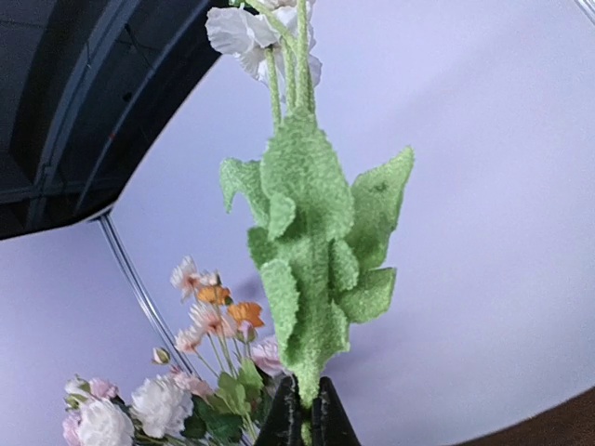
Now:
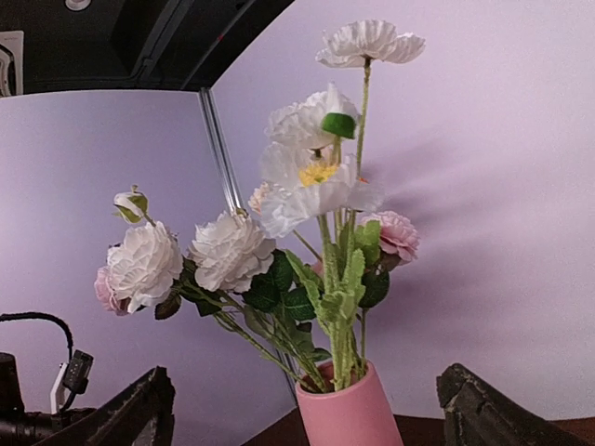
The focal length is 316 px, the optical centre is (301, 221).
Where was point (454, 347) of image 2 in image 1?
[376, 404]
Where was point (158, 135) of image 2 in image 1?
[73, 272]
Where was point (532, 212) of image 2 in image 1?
[405, 287]
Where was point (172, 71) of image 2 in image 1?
[72, 174]
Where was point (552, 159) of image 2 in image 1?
[412, 239]
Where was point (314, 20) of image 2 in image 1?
[185, 146]
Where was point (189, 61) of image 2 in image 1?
[87, 162]
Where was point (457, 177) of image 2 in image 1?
hidden
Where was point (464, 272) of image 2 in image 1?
[362, 347]
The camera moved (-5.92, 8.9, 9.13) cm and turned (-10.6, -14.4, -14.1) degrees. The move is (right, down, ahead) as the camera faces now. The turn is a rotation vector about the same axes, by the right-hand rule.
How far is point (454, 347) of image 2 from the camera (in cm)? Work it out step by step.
Match in image 1: (376, 404)
Lens distortion: too large to triangulate
Depth: about 48.2 cm
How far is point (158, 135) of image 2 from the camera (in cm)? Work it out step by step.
Match in image 1: (73, 272)
Lens distortion: too large to triangulate
Depth: about 75.0 cm
